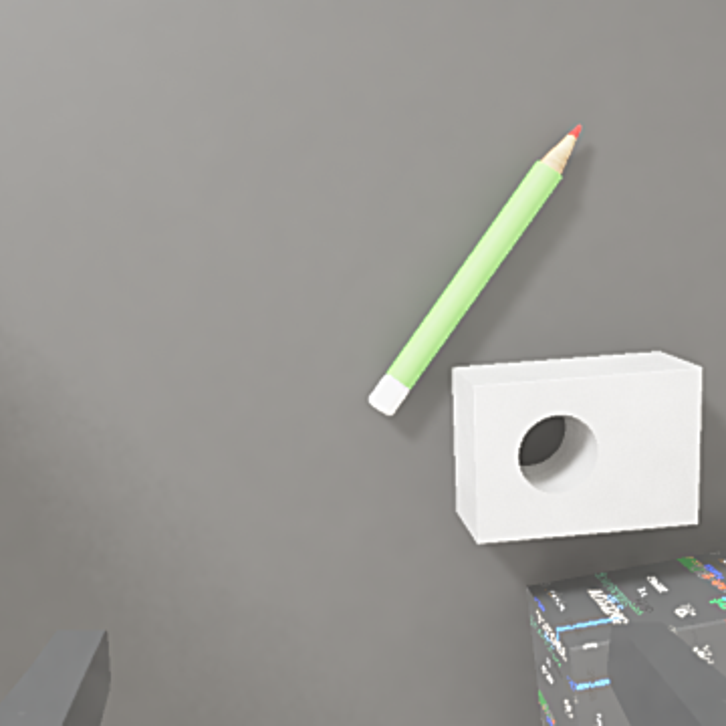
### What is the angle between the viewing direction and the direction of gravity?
about 13 degrees

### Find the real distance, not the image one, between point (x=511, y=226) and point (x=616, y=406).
about 6.8 centimetres

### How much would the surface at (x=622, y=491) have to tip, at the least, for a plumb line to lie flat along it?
about 90 degrees

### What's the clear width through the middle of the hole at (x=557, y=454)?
about 2.7 centimetres

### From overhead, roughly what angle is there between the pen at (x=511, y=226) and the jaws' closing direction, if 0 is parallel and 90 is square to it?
about 55 degrees

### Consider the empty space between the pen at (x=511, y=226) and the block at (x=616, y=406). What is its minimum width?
about 1.0 centimetres

